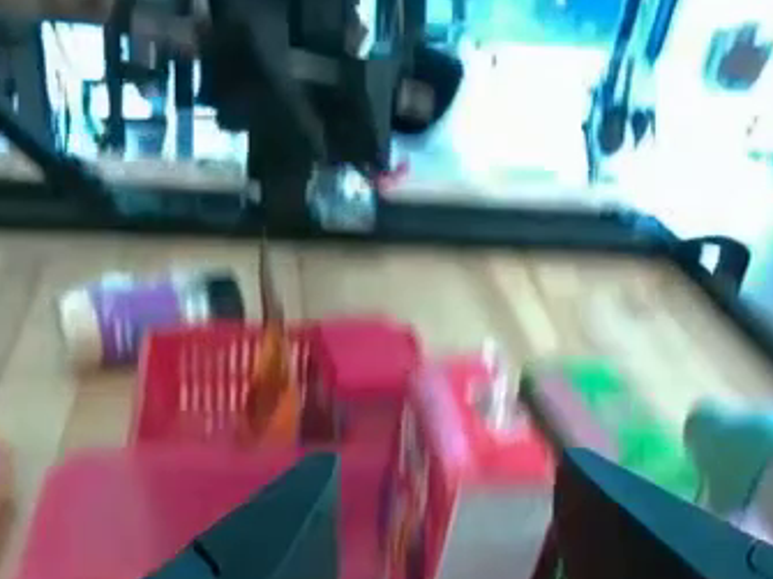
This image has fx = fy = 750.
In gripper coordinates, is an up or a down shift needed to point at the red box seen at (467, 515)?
down
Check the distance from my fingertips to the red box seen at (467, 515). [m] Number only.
0.143
